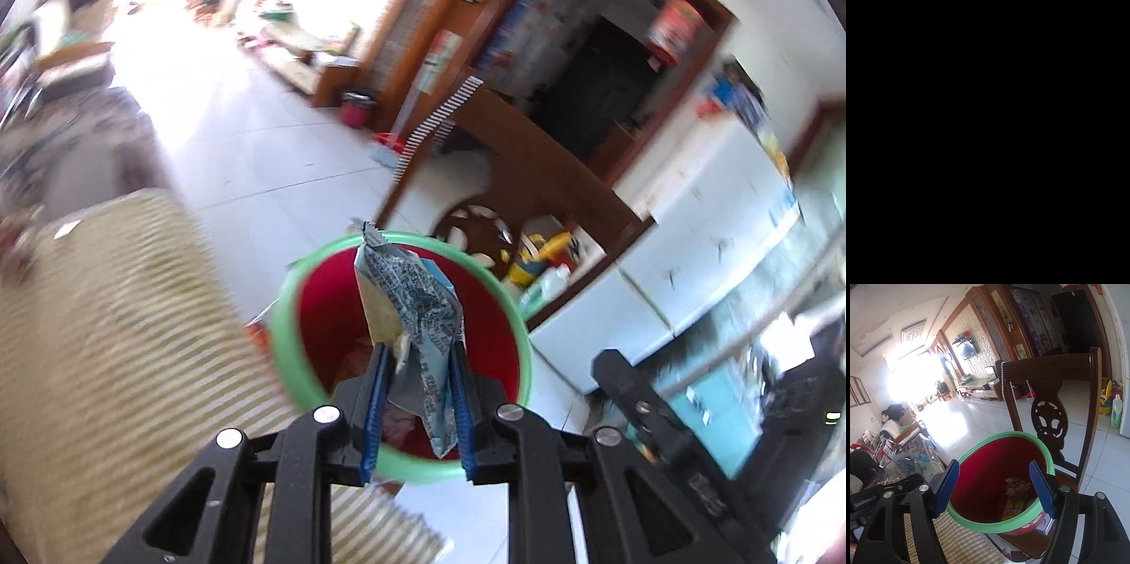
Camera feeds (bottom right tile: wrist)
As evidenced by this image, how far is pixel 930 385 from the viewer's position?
15.536 ft

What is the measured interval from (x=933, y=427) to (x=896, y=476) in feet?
8.975

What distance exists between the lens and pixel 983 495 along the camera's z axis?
35.6cm

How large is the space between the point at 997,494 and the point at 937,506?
1.215 feet

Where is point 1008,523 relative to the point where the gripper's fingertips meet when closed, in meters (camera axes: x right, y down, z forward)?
(0.021, 0.110, 0.030)

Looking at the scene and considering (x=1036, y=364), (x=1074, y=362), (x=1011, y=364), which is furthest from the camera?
(x=1011, y=364)

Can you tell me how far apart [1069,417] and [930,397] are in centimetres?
485.0

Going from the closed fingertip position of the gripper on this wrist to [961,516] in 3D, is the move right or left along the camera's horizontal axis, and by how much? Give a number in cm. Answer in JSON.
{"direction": "left", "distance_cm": 5.6}

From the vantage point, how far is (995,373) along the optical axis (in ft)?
9.186

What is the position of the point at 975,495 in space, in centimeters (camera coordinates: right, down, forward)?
(-4.2, 20.4, 33.7)

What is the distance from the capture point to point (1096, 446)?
93.8 centimetres

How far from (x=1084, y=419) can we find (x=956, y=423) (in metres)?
2.295

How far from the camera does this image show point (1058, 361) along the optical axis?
0.335 meters

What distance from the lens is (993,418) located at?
2228 millimetres

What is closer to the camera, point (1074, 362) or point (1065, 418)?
point (1074, 362)

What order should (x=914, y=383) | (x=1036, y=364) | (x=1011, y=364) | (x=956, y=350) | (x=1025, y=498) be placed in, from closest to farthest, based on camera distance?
(x=1025, y=498)
(x=1036, y=364)
(x=1011, y=364)
(x=956, y=350)
(x=914, y=383)

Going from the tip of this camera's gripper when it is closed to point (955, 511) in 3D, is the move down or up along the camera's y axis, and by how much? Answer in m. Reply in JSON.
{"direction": "down", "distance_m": 0.120}

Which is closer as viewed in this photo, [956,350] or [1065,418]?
[1065,418]

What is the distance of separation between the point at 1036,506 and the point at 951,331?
406.1 cm

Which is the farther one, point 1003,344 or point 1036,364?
point 1003,344

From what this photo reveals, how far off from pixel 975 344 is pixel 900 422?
2640mm

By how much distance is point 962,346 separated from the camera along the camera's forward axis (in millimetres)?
2935

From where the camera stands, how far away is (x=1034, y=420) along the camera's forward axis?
0.543 m

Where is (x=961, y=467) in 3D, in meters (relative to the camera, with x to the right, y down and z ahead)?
(-0.076, 0.114, 0.334)

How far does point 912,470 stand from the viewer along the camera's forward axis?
48.5 centimetres

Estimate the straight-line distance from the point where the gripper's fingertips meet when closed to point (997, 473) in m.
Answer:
0.278

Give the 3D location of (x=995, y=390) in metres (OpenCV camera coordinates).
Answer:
(0.098, -0.677, 2.574)
